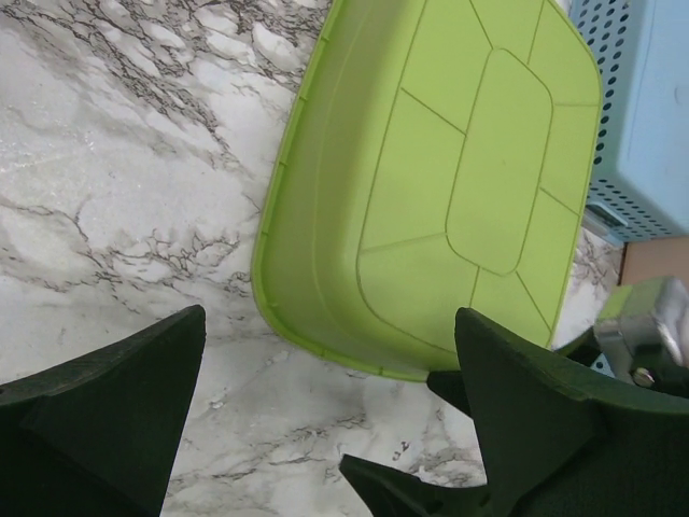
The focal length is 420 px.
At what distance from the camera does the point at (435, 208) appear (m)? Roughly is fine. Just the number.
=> 0.27
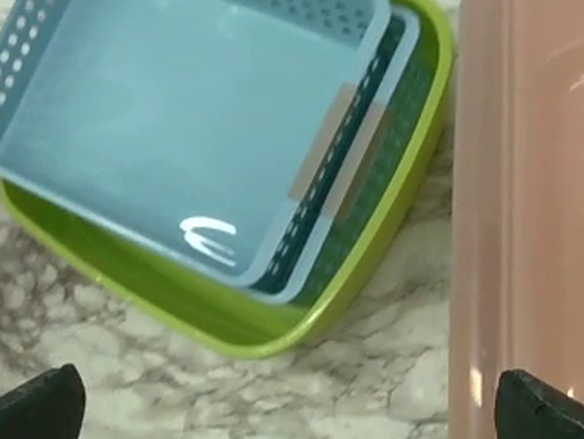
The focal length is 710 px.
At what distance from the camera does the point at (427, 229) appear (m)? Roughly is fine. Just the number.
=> 0.51
